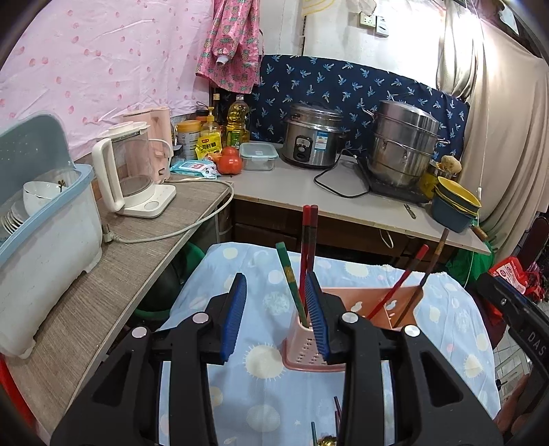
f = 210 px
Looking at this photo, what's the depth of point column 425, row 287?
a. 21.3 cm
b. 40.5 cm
b
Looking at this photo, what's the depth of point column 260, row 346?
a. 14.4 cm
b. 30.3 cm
b
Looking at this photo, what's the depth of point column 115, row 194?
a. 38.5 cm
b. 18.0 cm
a
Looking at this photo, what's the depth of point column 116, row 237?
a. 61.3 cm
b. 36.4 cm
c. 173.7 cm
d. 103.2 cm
b
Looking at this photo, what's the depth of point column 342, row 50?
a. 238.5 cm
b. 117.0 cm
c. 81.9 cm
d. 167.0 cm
c
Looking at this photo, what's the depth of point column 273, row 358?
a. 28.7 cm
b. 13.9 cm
a
